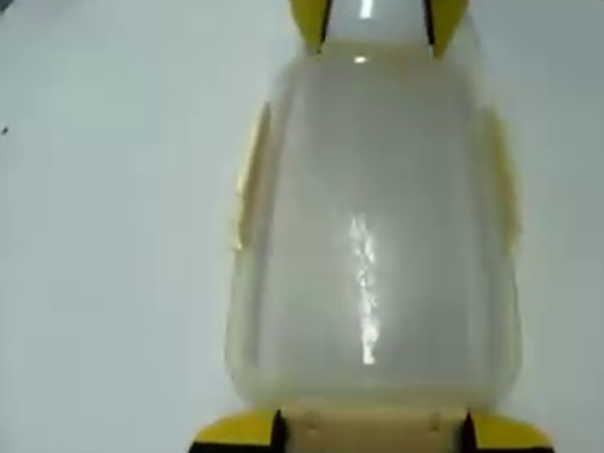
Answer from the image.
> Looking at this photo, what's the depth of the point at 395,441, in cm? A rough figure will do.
Around 10 cm.
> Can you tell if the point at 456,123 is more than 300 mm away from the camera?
No.
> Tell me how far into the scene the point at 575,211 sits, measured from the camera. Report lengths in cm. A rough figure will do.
Around 14 cm.
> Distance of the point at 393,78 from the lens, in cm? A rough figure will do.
Around 18 cm.
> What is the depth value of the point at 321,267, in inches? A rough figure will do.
Around 6 in.
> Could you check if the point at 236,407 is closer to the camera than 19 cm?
Yes.
